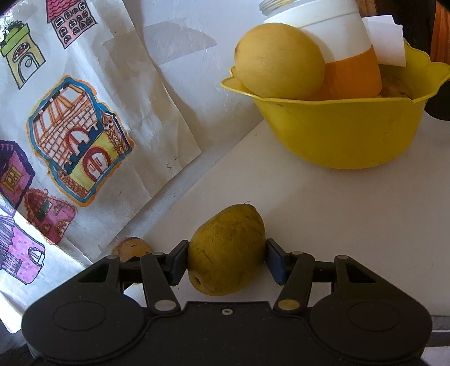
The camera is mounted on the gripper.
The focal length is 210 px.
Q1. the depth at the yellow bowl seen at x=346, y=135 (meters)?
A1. 0.12 meters.

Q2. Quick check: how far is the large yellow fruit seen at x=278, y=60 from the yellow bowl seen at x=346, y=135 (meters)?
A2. 0.07 meters.

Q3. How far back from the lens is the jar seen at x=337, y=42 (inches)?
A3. 4 inches.

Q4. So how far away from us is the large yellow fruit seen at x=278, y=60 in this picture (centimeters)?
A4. 9 centimeters.

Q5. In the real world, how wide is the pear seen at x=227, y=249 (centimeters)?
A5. 5 centimeters.

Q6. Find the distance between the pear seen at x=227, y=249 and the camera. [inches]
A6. 4 inches.

